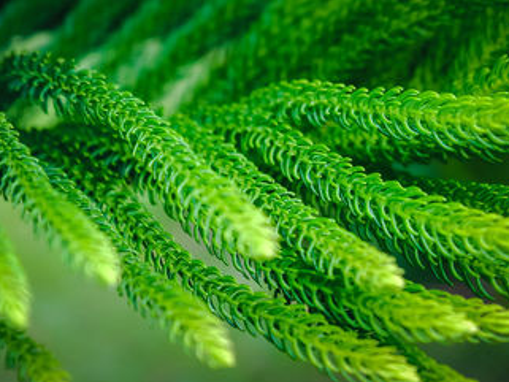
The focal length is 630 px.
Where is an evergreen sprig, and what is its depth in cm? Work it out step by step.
Position in the image: (141, 143)
Endpoints: (8, 57), (275, 241)
Apparent span = sqrt((275 - 8)^2 + (241 - 57)^2) = 324 px
Physical span ≈ 8.4 cm
Depth = focal length * physical span / apparent span = 630 * 8.4 / 324 = 16.3 cm
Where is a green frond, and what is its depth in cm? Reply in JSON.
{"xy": [379, 197], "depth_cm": 15.9}
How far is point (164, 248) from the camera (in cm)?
17.2
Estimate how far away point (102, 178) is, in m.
0.192
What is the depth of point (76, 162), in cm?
19.4
